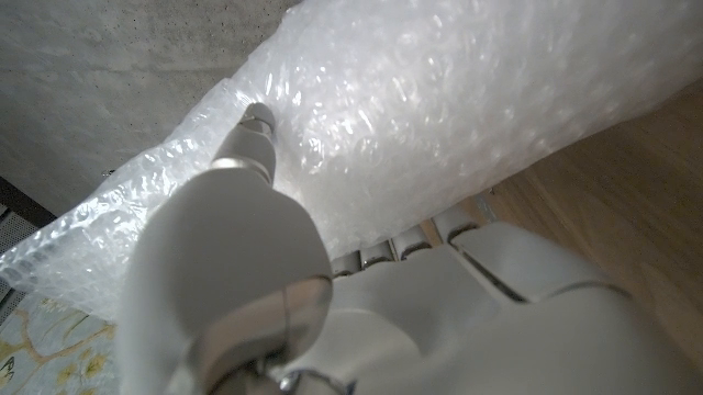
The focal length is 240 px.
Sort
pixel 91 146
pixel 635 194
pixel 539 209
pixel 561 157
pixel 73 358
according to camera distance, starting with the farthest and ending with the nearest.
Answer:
pixel 91 146 → pixel 73 358 → pixel 539 209 → pixel 561 157 → pixel 635 194

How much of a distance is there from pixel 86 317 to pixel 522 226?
0.723 metres

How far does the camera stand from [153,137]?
3.072 feet

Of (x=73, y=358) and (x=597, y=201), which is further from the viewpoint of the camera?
(x=73, y=358)

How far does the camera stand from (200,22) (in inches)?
27.78

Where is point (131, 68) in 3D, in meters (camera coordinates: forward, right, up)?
(0.775, -0.682, 0.395)

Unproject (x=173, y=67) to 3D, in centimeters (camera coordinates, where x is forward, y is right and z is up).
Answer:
(78.0, -55.3, 40.1)

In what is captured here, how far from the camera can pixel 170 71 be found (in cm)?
78.8

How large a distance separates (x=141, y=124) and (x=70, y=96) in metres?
0.198

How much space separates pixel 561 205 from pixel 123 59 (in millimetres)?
1114

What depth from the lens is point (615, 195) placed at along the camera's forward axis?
0.177m

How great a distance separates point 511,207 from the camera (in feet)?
0.916

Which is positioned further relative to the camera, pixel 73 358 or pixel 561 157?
pixel 73 358

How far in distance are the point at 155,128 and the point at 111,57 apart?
0.736 ft

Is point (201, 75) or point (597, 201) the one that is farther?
point (201, 75)

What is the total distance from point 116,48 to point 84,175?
1.977 feet

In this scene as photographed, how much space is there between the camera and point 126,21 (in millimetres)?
695

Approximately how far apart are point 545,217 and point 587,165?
0.057 meters

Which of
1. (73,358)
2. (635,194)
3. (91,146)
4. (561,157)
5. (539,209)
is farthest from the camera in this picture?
(91,146)

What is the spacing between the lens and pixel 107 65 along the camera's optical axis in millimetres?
766

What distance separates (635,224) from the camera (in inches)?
6.59

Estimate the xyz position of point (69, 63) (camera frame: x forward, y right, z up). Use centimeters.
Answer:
(75.7, -85.6, 40.1)

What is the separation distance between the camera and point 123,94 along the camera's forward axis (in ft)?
2.710
